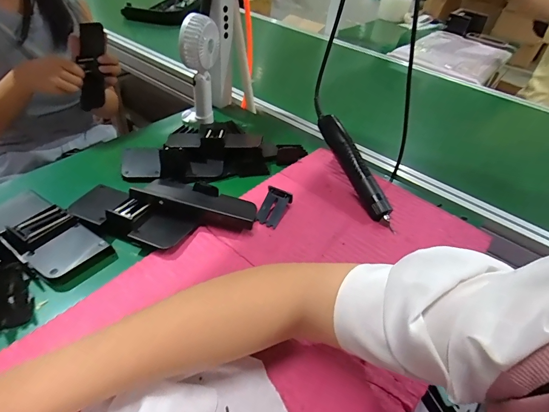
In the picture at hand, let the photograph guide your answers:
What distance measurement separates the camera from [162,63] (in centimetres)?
88.9

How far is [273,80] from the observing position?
1.57m

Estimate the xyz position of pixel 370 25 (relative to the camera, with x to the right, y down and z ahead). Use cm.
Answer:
(39.1, -73.8, 132.7)

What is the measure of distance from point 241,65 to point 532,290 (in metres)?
0.64

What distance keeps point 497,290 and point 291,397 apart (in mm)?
201

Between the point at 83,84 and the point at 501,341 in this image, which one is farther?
the point at 83,84

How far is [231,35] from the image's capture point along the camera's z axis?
634 mm

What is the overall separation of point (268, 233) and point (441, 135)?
0.95 meters

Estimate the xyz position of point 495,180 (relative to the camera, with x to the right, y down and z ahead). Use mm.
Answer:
(814, -95, 1192)

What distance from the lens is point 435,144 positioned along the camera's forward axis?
3.868 ft

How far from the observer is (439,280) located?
0.23 m

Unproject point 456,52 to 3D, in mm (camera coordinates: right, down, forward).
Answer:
(667, -561, 1185)

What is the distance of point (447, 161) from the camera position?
1.20m

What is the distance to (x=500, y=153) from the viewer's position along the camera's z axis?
3.631 ft

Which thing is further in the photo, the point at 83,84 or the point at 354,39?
the point at 354,39

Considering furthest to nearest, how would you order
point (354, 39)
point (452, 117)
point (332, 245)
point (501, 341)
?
point (354, 39) → point (452, 117) → point (332, 245) → point (501, 341)

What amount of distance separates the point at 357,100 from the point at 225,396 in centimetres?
117.7

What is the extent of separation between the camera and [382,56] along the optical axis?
43.17 inches

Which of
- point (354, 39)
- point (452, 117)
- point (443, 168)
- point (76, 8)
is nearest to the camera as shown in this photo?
point (76, 8)

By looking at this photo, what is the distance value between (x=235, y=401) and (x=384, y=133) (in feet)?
3.97

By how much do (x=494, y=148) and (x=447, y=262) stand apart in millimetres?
1092

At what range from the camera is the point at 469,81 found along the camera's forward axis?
101.1 centimetres

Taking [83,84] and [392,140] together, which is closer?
[83,84]
